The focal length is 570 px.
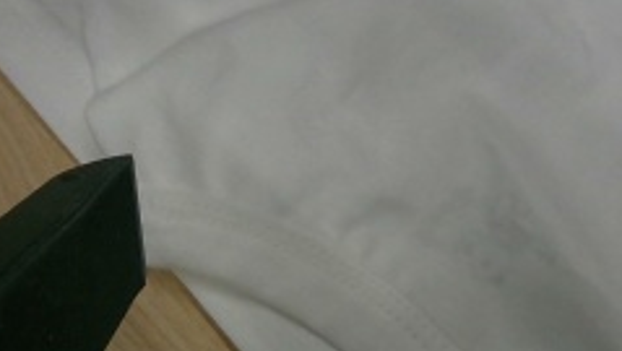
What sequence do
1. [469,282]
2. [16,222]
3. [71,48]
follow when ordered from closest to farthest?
1. [16,222]
2. [469,282]
3. [71,48]

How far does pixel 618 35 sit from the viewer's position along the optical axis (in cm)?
15.7

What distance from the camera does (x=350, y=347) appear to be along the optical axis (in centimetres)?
12.8

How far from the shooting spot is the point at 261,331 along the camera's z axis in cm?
13.0

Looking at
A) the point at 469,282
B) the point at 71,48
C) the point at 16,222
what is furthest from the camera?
the point at 71,48

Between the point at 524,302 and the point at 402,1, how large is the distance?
89 millimetres

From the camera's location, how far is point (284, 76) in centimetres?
15.2

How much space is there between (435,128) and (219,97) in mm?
58

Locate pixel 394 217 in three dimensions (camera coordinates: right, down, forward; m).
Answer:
(0.021, 0.010, 0.139)

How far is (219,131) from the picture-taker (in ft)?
0.482

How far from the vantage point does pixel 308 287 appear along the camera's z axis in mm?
133

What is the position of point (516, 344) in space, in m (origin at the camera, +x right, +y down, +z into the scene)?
(0.047, 0.038, 0.128)

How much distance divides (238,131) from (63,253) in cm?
7.8

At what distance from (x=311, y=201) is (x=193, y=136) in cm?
3.5

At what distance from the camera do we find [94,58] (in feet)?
0.507

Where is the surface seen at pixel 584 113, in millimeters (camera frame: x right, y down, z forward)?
(74, -17, 148)

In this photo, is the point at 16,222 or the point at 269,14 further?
the point at 269,14

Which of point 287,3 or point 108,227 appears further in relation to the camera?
point 287,3

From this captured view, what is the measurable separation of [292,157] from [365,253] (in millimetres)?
30

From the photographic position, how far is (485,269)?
13.4cm

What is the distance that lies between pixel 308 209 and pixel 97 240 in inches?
2.60

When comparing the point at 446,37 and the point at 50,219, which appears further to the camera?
the point at 446,37

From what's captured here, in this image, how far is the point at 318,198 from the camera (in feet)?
0.461
